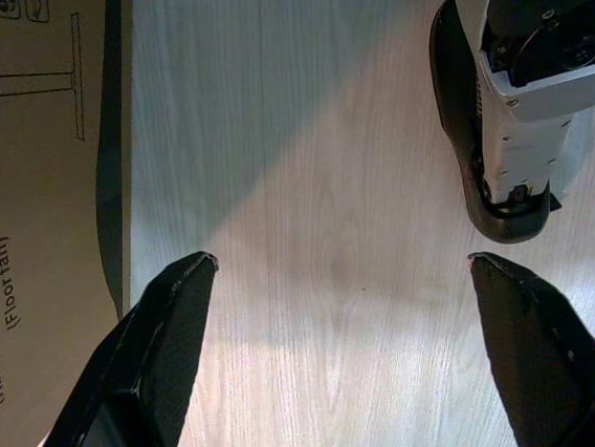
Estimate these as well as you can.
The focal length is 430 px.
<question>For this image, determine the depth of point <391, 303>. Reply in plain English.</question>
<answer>In this image, the depth of point <391, 303> is roughly 43.9 centimetres.</answer>
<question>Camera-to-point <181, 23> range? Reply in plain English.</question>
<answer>Point <181, 23> sits 34.4 centimetres from the camera.</answer>
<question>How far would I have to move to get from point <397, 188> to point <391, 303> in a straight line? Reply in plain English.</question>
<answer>The actual distance between point <397, 188> and point <391, 303> is close to 12.9 centimetres.</answer>
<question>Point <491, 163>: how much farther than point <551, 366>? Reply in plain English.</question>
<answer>The extra depth of point <491, 163> over point <551, 366> is 22.0 centimetres.</answer>
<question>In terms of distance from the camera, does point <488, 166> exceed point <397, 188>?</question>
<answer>No.</answer>
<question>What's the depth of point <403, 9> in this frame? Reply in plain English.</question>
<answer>The camera is separated from point <403, 9> by 32.4 centimetres.</answer>
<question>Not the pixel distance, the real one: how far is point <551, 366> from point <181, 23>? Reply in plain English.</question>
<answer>Between point <551, 366> and point <181, 23>, the distance is 35.6 centimetres.</answer>
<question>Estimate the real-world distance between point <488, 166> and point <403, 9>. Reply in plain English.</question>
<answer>The straight-line distance between point <488, 166> and point <403, 9> is 13.6 centimetres.</answer>
